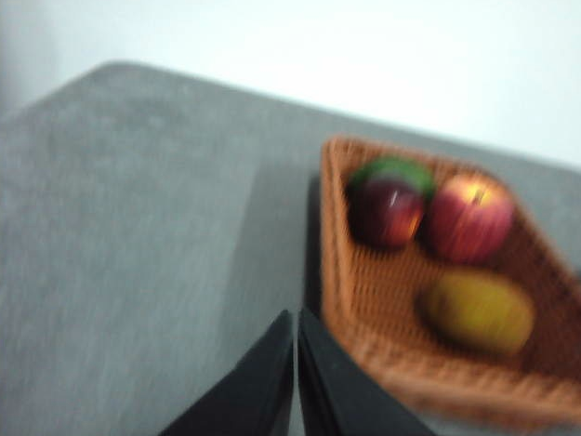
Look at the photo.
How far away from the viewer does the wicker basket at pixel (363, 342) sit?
217 mm
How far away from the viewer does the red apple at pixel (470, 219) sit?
350 mm
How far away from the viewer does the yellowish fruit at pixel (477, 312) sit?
267 mm
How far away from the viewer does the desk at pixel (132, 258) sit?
312 mm
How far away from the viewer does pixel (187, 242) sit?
343 mm
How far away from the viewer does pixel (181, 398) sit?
230 mm
